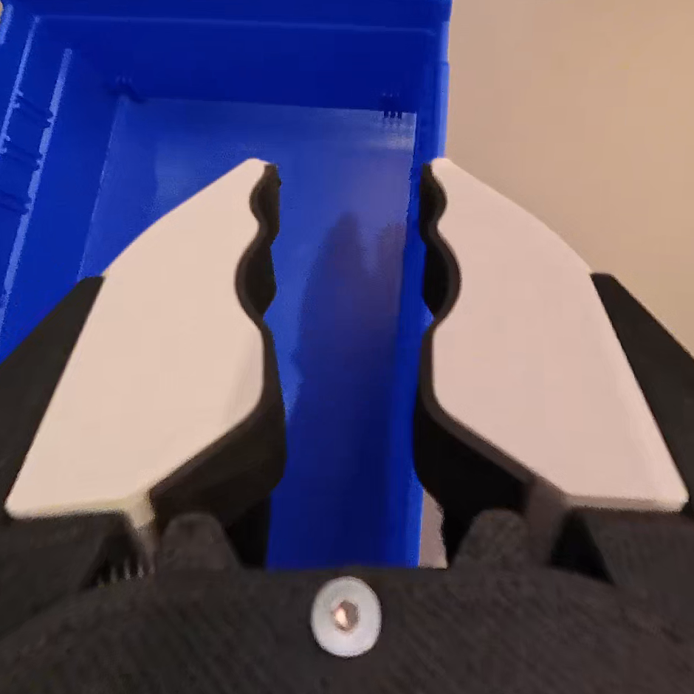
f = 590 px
- distance camera the spot at pixel (528, 492)
Round it.
- 7 cm
- How far away does the grey table at (606, 184) sit from the point where this was shot? Round it.
- 31 cm
- Which is the more distant of the spot at pixel (234, 486) and the spot at pixel (296, 23)?
- the spot at pixel (296, 23)
- Could you estimate how far the empty blue bin at (222, 4) is from the camera? Round it.
- 24 cm
